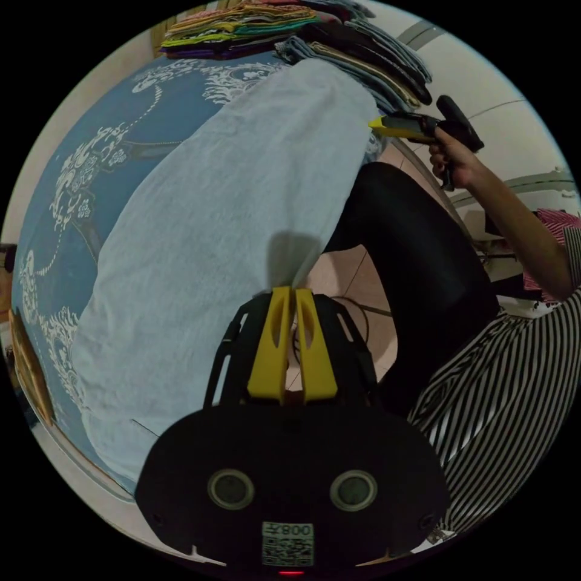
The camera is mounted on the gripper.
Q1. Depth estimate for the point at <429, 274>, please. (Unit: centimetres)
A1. 21.7 cm.

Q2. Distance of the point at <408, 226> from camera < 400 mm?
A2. Yes.

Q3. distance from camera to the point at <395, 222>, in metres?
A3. 0.243 m.

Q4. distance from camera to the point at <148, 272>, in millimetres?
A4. 176 mm.

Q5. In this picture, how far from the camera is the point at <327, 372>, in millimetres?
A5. 70 mm.

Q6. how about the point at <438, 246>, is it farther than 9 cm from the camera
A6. Yes.

